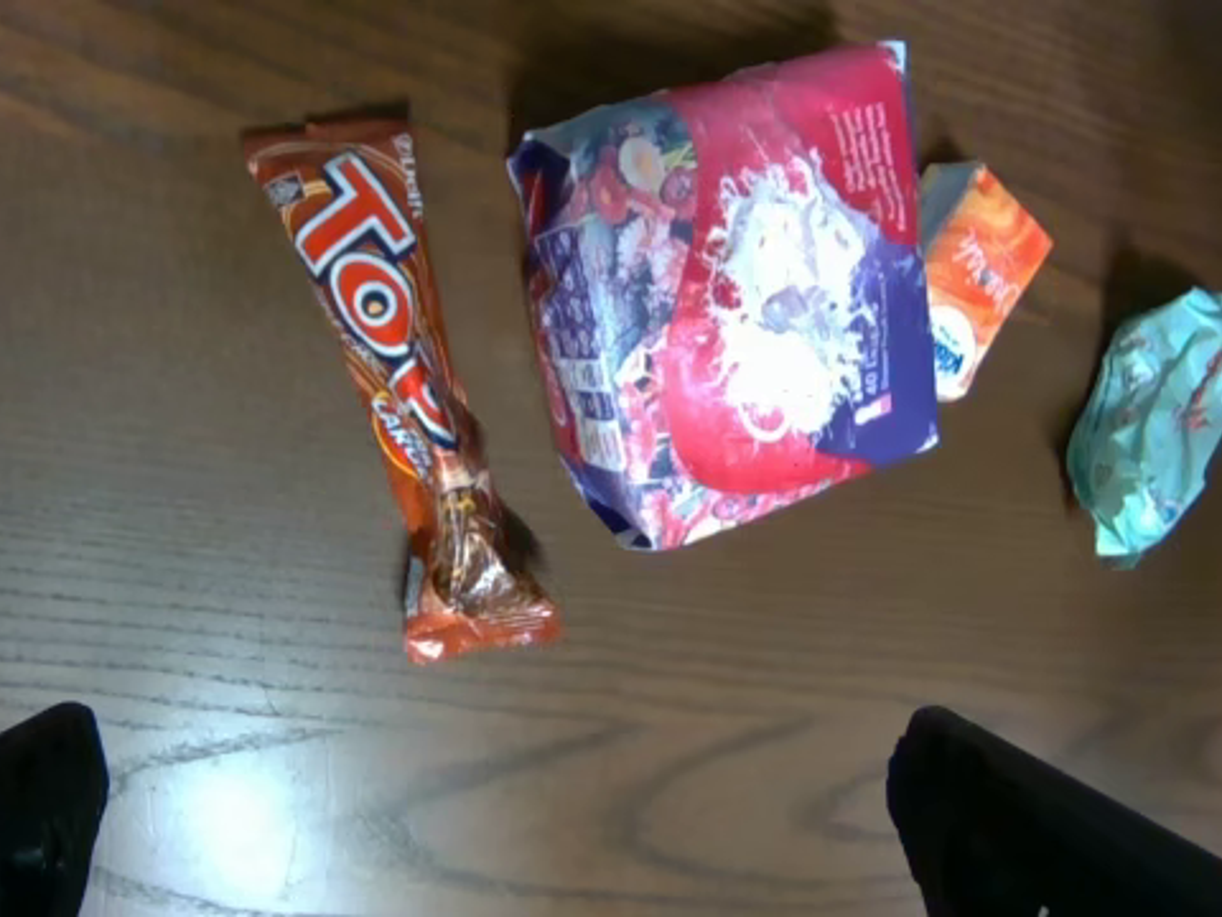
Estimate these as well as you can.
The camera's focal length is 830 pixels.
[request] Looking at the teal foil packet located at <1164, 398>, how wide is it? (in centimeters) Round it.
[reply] around 5 centimeters
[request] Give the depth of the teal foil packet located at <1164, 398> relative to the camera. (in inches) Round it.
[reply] around 13 inches
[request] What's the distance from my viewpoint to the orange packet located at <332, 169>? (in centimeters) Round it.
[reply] around 23 centimeters
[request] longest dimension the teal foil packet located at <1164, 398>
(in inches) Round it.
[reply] around 5 inches
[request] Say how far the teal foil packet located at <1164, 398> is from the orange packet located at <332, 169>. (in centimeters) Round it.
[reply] around 34 centimeters
